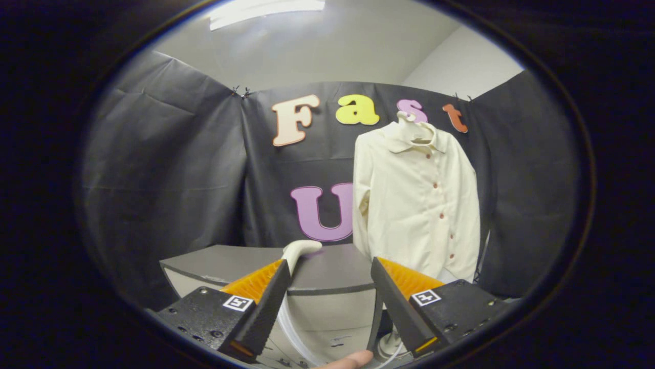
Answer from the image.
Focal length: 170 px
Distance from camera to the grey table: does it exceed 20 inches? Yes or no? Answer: No.
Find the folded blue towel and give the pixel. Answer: No folded blue towel in view.
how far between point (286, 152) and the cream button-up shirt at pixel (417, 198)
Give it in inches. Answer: 24.0
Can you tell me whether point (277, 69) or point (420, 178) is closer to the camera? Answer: point (420, 178)
